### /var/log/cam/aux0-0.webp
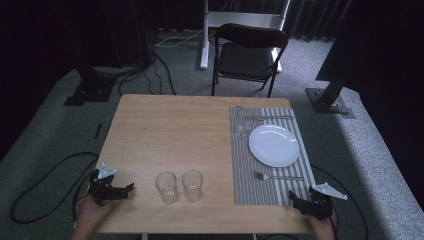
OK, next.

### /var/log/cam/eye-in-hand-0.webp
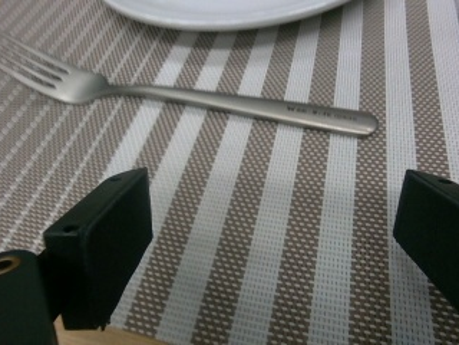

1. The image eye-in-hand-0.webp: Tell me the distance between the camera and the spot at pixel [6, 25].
0.213 m
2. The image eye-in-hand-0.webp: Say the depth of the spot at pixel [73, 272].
0.065 m
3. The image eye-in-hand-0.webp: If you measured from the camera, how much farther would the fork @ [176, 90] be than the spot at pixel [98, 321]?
0.083 m
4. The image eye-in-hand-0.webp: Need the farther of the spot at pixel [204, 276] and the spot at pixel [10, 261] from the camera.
the spot at pixel [204, 276]
